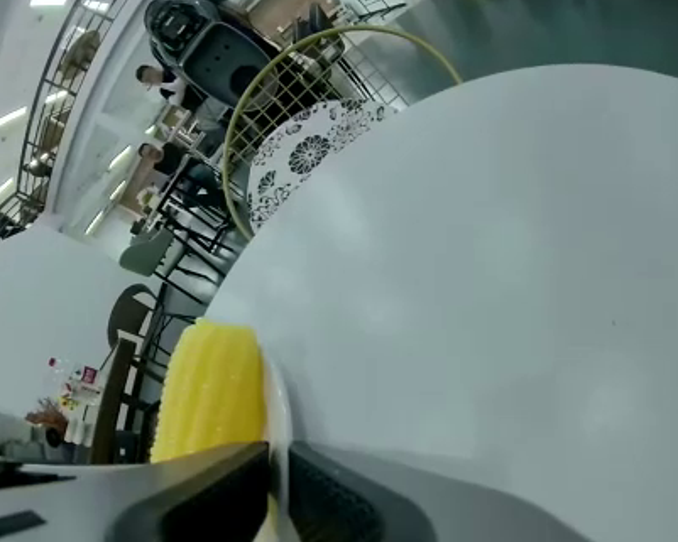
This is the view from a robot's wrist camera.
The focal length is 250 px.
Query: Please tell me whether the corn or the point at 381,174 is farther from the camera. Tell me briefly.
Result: The point at 381,174, it's more distant.
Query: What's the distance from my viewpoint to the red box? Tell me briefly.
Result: The camera can't see the red box from here.
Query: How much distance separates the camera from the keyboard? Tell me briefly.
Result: I can't answer that: there isn't a keyboard in the photo.
